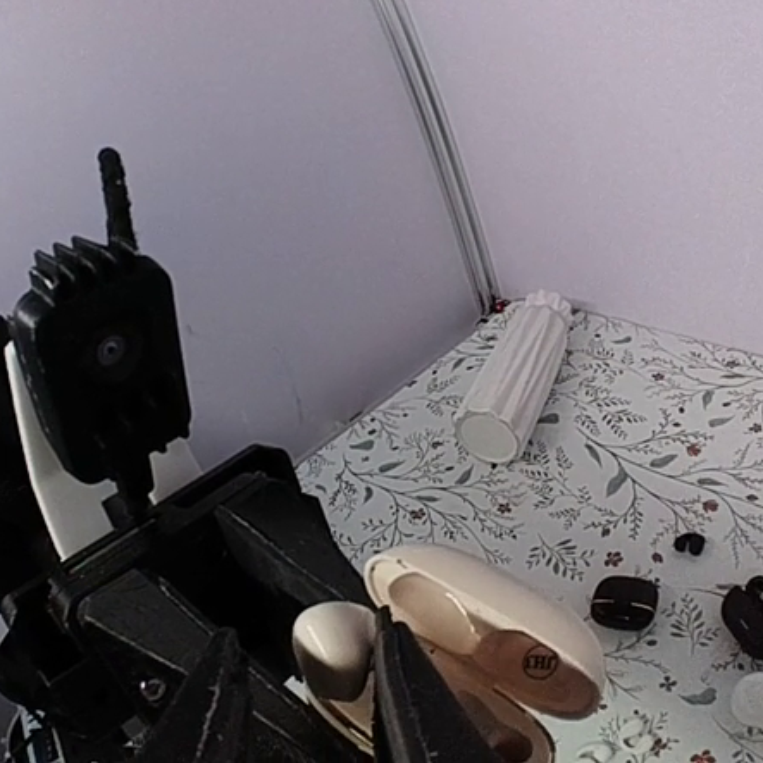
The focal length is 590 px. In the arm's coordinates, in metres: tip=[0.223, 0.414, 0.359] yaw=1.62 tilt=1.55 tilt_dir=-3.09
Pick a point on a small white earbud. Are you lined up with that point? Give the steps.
Small white earbud: at (333, 631)
Where the gripper would land if lowered vertically: (311, 648)
Error right in the picture: about 0.007 m
Error up in the picture: about -0.001 m
Picture right, in the arm's axes = (cos(yaw), sin(yaw)) = (cos(1.62), sin(1.62)) = (-0.049, 0.999)
Picture up, in the arm's axes = (-sin(yaw), cos(yaw)) = (-0.999, -0.049)
Move = error right * picture right + error up * picture up = 0.007 * (-0.049, 0.999) + (-0.001) * (-0.999, -0.049) = (0.001, 0.007) m
Goal = tip + move = (0.223, 0.414) + (0.001, 0.007) = (0.224, 0.421) m
Distance to move = sqrt(0.001^2 + 0.007^2) = 0.007 m
Lined up (within 0.02 m)? 0.007 < 0.02, so yes
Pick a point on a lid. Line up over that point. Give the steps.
Lid: at (464, 605)
Where the gripper would land if lowered vertically: (311, 648)
Error right in the picture: about 0.027 m
Error up in the picture: about 0.004 m
Picture right, in the arm's axes = (cos(yaw), sin(yaw)) = (cos(1.62), sin(1.62)) = (-0.049, 0.999)
Picture up, in the arm's axes = (-sin(yaw), cos(yaw)) = (-0.999, -0.049)
Move = error right * picture right + error up * picture up = 0.027 * (-0.049, 0.999) + 0.004 * (-0.999, -0.049) = (-0.005, 0.027) m
Goal = tip + move = (0.223, 0.414) + (-0.005, 0.027) = (0.218, 0.441) m
Distance to move = sqrt((-0.005)^2 + 0.027^2) = 0.027 m
Lined up before the move (within 0.02 m)? 0.027 >= 0.02, so no
